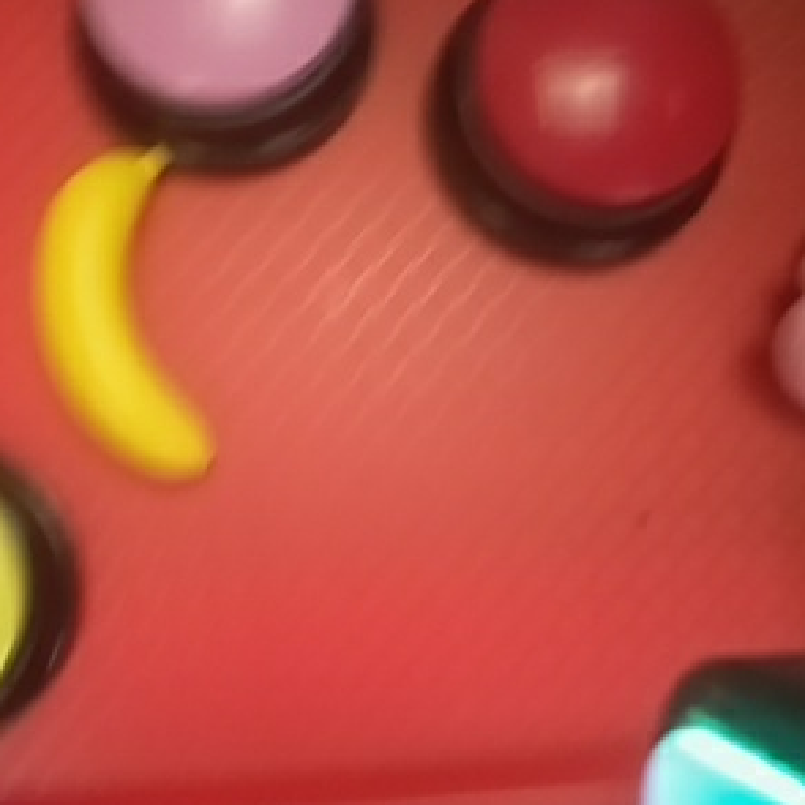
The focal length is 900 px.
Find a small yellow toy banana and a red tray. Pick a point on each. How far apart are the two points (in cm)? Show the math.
Small yellow toy banana: pixel (135, 413), depth ≈ 24.3 cm
Red tray: pixel (511, 489), depth ≈ 25.7 cm
Difference across the image ≈ 10.7 cm
Depth difference = 25.7 - 24.3 = 1.4 cm
Distance = sqrt(difference across the image^2 + depth difference^2) = sqrt(10.7^2 + 1.4^2) = 10.8 cm
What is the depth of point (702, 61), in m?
0.223
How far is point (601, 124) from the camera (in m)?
0.224
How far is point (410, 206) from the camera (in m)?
0.259
